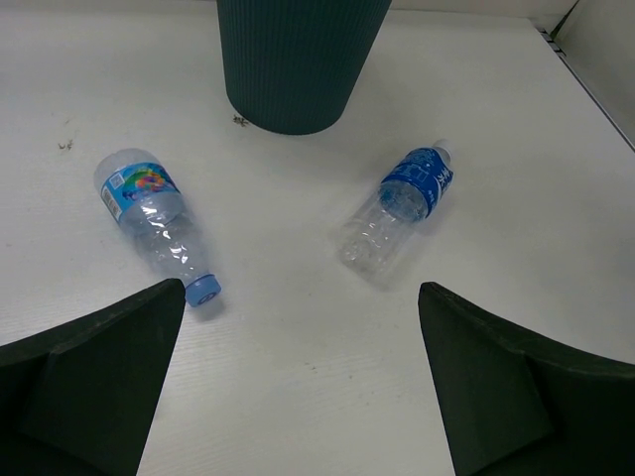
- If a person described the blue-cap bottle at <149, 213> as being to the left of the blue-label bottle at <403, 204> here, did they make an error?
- no
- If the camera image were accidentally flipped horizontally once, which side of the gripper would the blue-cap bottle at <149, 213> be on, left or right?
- right
